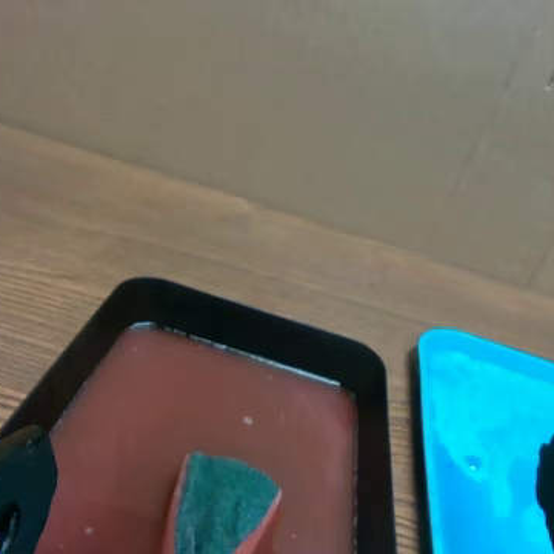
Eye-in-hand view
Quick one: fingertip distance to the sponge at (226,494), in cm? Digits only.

16.2

